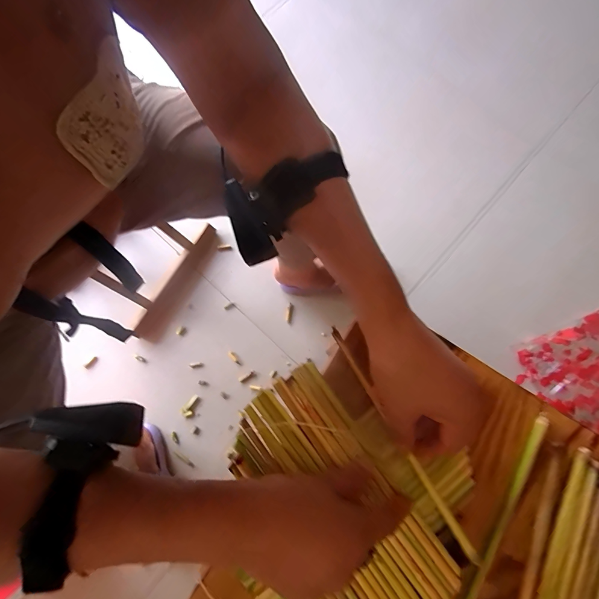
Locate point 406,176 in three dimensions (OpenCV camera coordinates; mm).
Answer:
(421, -485, 1332)

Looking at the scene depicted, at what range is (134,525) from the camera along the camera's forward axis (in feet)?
0.679

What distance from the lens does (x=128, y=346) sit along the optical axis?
0.753 meters

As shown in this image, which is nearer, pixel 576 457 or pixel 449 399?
pixel 449 399

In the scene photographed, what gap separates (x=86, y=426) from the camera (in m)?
0.246

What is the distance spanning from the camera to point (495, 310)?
1036mm

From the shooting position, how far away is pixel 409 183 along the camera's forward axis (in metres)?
1.332

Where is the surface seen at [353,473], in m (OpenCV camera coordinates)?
(0.047, 0.154, 0.298)

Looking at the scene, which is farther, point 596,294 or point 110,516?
point 596,294

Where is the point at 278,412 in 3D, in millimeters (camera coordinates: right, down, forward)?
(-19, 102, 306)

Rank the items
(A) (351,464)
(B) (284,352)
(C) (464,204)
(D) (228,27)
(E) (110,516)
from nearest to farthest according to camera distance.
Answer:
(E) (110,516)
(D) (228,27)
(A) (351,464)
(B) (284,352)
(C) (464,204)

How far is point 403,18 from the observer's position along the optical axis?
110.5cm

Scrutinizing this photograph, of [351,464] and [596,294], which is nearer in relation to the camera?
[351,464]

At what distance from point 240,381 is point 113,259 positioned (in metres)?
0.420

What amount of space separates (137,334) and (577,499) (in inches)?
29.98

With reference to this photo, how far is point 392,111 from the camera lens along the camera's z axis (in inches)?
50.17

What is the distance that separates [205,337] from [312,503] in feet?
1.897

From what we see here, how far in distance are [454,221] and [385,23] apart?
719 millimetres

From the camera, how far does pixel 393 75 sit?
120.7 centimetres

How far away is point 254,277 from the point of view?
77.4 centimetres

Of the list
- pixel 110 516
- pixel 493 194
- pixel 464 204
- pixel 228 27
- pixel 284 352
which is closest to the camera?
pixel 110 516

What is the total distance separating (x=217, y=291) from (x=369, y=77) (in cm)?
105.0

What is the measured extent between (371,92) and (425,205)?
480mm
